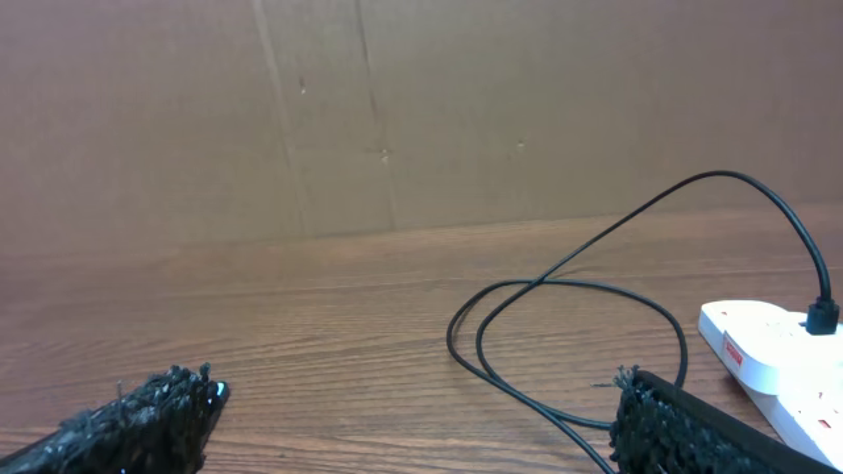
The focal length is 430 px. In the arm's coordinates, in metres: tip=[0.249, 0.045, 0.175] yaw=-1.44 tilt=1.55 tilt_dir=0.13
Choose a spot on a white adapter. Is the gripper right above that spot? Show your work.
White adapter: pixel (783, 361)
Where the gripper would land: below the picture
Error right in the picture ≈ 0.204 m
Error up in the picture ≈ 0.131 m
Picture right, in the arm's axes = (cos(yaw), sin(yaw)) = (cos(-1.44), sin(-1.44)) = (0.130, -0.991)
Picture up, in the arm's axes = (-sin(yaw), cos(yaw)) = (0.991, 0.130)
Move = error right × picture right + error up × picture up = 0.204 × (0.130, -0.991) + 0.131 × (0.991, 0.130) = (0.156, -0.185) m
Target = tip + move = (0.249, 0.045) + (0.156, -0.185) = (0.405, -0.140) m
Length of the move = √(0.156² + (-0.185)²) = 0.242 m
Lined up (within 0.02 m)? 0.242 ≥ 0.02, so no
